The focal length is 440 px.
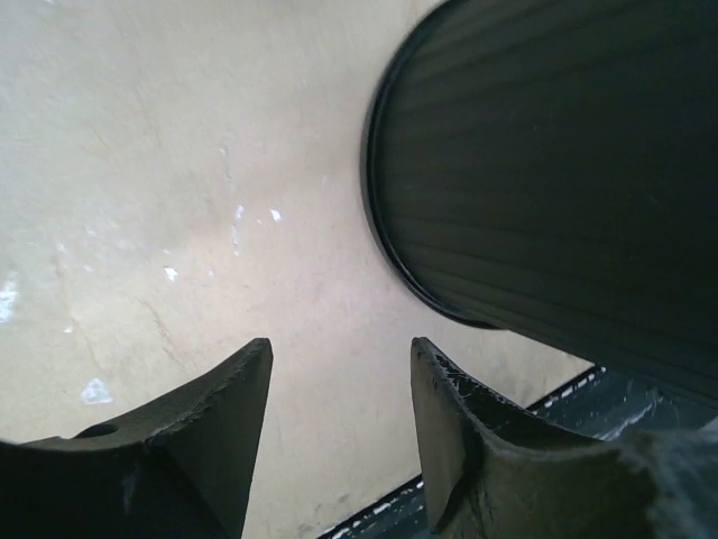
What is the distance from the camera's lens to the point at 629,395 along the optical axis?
0.390 m

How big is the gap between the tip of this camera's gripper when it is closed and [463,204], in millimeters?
94

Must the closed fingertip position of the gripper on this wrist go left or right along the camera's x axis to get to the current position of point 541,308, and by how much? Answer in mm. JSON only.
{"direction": "right", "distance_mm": 82}

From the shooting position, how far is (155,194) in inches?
9.78

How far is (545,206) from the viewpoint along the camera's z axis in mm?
159

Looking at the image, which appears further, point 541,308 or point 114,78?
point 114,78

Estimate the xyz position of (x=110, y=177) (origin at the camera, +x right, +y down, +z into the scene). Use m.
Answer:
(-0.141, -0.053, 0.240)

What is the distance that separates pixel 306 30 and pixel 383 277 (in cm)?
16.0

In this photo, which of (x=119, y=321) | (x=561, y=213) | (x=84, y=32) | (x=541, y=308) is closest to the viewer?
(x=561, y=213)

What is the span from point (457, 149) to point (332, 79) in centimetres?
11.0

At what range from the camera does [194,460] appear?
78 mm

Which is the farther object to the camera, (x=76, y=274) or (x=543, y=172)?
(x=76, y=274)

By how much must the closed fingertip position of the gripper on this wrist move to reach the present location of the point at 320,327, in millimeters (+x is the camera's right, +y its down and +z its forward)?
(-22, 11, 146)

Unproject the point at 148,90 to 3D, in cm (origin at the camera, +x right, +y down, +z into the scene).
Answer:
(-11.9, -10.0, 23.7)

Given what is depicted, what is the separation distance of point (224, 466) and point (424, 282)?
201mm

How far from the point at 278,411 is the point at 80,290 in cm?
14.3

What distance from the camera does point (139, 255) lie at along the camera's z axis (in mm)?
252

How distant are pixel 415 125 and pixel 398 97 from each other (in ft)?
0.113

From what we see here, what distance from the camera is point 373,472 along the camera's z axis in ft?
1.086

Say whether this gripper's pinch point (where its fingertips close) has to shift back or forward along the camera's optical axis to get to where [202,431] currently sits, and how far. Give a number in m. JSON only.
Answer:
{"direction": "back", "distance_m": 0.066}

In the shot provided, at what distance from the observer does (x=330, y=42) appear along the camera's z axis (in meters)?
0.261

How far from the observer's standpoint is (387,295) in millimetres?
305

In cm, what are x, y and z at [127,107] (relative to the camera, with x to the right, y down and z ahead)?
(-12.9, -9.0, 23.5)

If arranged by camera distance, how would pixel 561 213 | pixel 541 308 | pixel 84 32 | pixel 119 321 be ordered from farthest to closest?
pixel 119 321 > pixel 84 32 > pixel 541 308 > pixel 561 213

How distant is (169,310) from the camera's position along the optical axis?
26.3cm

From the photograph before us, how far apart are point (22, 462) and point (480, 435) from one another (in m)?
0.058
